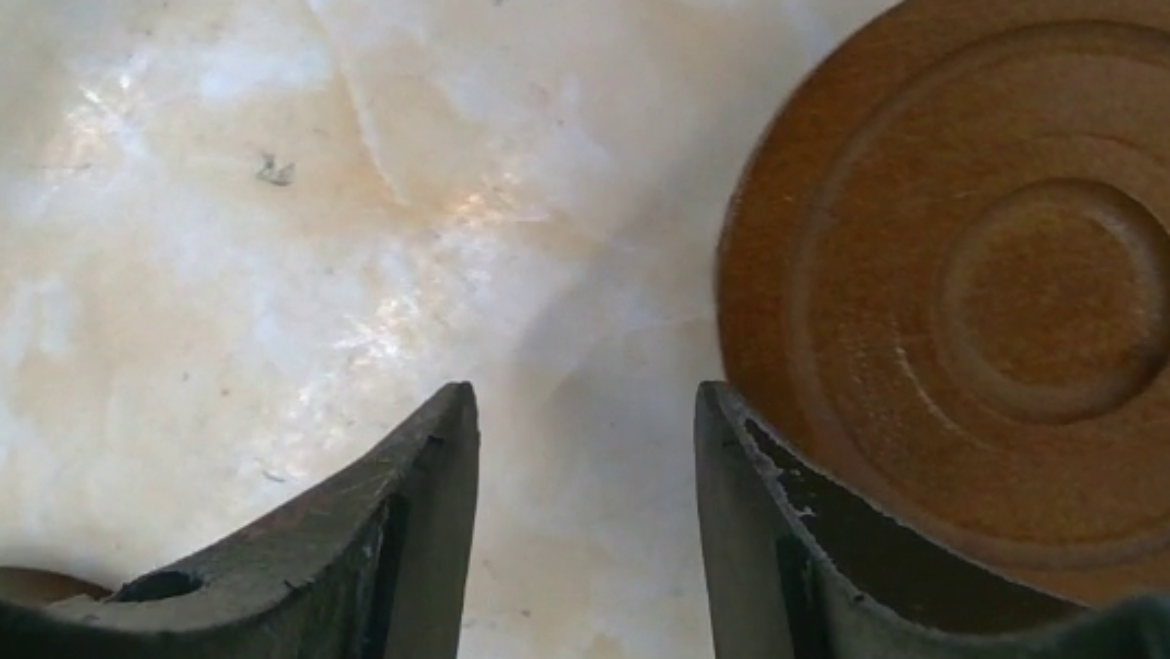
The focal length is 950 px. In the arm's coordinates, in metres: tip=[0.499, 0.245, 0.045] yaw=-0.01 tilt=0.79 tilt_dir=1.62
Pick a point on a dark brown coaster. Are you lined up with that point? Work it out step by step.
Dark brown coaster: pixel (1070, 241)
Spot straight below the gripper: (593, 377)
Offset right in the image ≈ 0.078 m
Offset up in the image ≈ 0.026 m
Image right, in the arm's axes = (cos(yaw), sin(yaw)) = (cos(-0.01), sin(-0.01)) = (1.000, -0.010)
Image up, in the arm's axes = (-sin(yaw), cos(yaw)) = (0.010, 1.000)
Move = offset right × image right + offset up × image up = 0.078 × (1.000, -0.010) + 0.026 × (0.010, 1.000) = (0.078, 0.025) m
New position = tip + move = (0.499, 0.245) + (0.078, 0.025) = (0.577, 0.270) m
Length of the move = √(0.078² + 0.025²) = 0.082 m
Lined up (within 0.02 m)? 0.082 ≥ 0.02, so no
